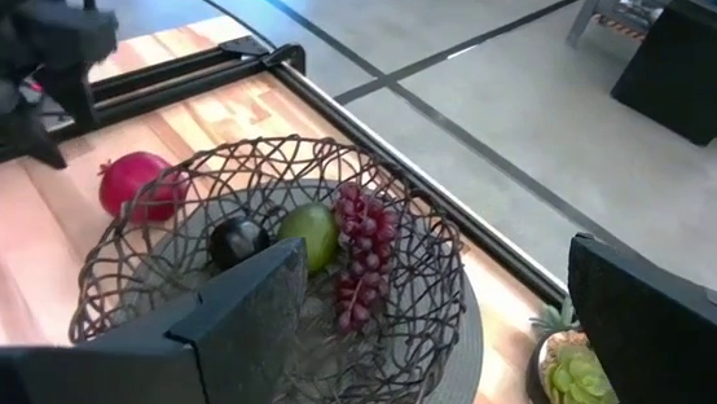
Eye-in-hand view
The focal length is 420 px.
end-effector offset to the basket at (361, 377) ... 2.2 inches to the left, 10.0 inches down, 8.6 inches forward
hand lateral shift for the green fruit at (309, 223) ... 4.3 inches to the left
the green fruit at (309, 223) distance along gripper axis ... 11.4 inches
gap fingertips the dark round fruit at (241, 240) ... 14.6 inches
